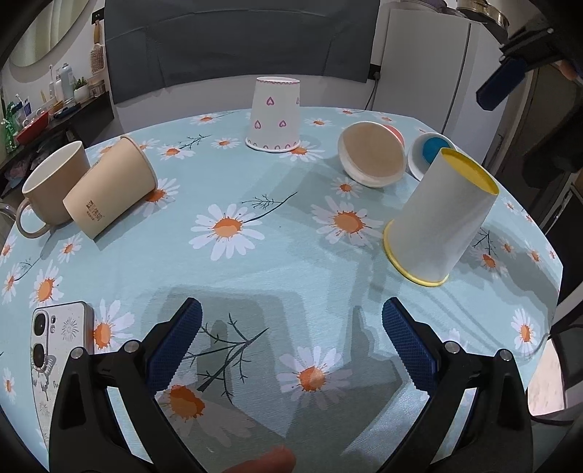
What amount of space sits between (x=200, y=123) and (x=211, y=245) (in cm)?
28.1

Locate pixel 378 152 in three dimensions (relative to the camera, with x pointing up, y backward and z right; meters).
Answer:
(0.092, -0.216, 0.094)

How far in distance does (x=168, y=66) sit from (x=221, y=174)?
0.78 meters

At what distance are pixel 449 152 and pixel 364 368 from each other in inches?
6.17

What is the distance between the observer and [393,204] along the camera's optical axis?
0.22m

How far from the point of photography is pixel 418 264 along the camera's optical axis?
5.86 inches

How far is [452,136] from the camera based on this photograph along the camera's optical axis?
62.1 centimetres

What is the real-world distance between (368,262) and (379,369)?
82 mm

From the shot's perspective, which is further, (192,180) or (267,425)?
(192,180)

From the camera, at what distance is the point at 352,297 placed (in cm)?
14.5

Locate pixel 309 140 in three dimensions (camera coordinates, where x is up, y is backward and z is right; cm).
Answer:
(14.1, -30.4, 2.8)

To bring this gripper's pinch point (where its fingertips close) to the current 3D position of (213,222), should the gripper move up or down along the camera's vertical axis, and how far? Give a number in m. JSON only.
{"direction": "up", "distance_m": 0.047}

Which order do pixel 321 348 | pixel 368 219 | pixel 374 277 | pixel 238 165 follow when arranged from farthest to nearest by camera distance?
pixel 238 165 → pixel 368 219 → pixel 374 277 → pixel 321 348

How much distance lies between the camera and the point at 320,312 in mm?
136

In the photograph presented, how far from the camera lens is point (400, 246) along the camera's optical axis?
0.521 feet

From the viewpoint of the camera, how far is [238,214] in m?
0.19

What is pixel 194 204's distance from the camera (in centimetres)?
19.3

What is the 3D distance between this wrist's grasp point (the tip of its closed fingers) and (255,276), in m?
0.03

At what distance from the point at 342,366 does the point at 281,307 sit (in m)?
0.05

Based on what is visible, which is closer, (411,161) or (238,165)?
(238,165)

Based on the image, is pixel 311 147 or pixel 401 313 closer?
pixel 401 313

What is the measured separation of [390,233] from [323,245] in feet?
0.19

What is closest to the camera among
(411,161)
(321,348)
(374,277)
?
(321,348)

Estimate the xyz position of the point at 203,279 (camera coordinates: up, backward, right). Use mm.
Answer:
(-29, -144, -60)

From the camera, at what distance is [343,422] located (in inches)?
3.52

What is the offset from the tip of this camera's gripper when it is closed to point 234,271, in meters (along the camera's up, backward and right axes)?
(0.011, -0.020, -0.039)

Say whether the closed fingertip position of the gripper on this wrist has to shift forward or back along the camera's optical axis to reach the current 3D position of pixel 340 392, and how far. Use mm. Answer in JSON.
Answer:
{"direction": "back", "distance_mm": 28}
